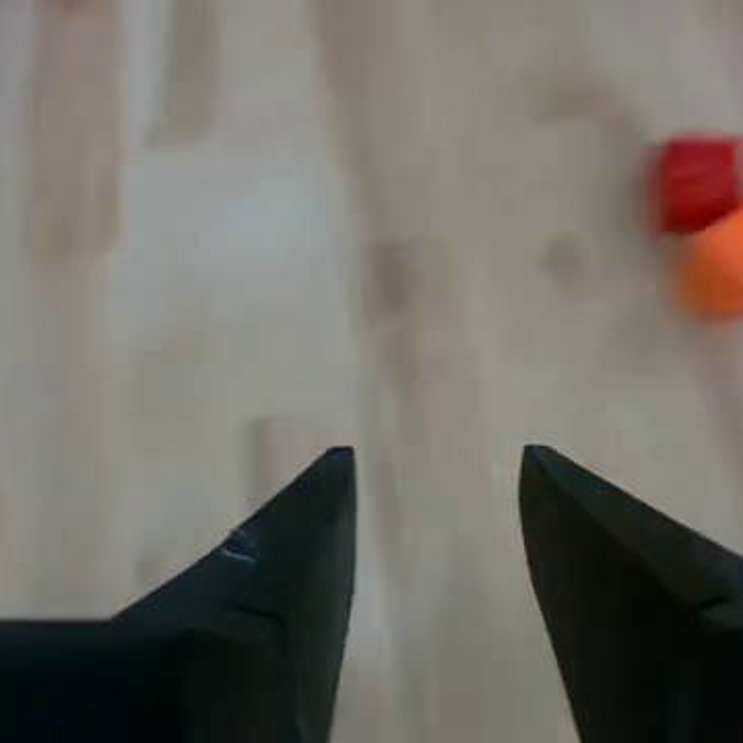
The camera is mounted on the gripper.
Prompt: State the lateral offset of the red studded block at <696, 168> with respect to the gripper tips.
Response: right 104 mm

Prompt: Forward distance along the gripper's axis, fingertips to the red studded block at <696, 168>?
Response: 164 mm

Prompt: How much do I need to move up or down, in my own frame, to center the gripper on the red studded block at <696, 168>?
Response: up 38 mm

